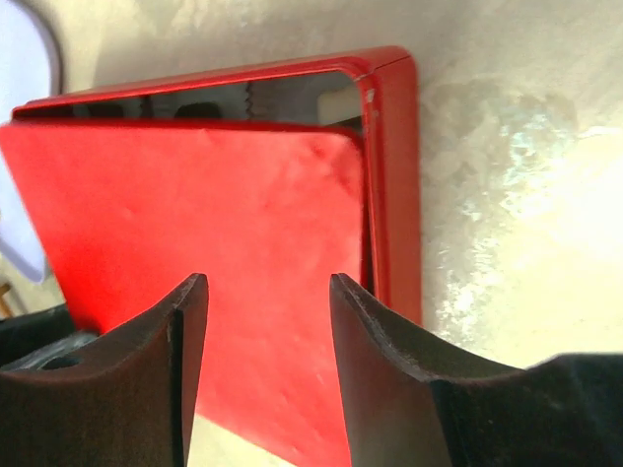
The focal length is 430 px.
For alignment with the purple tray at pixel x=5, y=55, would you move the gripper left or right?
left
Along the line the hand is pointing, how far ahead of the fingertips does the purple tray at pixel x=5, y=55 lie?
~25.8 centimeters
